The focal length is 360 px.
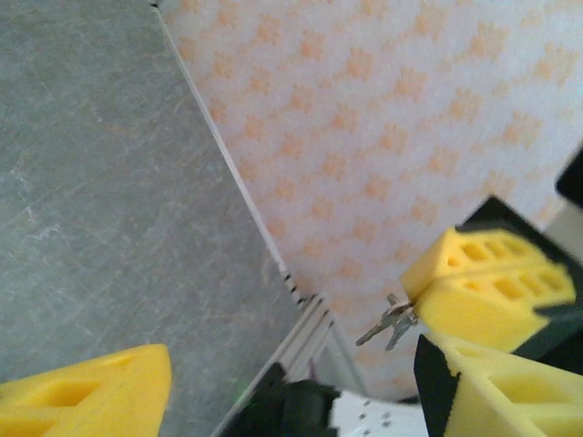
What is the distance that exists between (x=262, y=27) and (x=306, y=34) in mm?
91

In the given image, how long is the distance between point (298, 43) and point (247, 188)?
317 millimetres

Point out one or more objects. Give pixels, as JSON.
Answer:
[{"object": "key", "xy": [391, 324]}]

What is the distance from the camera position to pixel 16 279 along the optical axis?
1.194 ft

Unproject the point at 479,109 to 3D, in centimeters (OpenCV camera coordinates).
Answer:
(30.4, -17.4, 56.2)

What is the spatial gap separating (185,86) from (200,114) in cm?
5.7

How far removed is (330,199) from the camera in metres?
0.727

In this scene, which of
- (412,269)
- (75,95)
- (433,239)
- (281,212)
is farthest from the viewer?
(281,212)

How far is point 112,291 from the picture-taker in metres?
0.439

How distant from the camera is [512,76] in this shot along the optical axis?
52.9cm

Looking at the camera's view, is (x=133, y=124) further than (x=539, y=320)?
Yes

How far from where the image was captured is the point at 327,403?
0.466m

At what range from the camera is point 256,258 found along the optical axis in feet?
2.226

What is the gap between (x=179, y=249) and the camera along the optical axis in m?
0.542

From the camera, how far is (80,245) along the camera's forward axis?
1.396ft

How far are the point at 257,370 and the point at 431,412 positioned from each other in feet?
1.803

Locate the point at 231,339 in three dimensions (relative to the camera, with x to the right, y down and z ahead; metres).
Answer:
(-0.088, 0.190, 0.568)

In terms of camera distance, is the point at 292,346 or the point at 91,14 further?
the point at 292,346
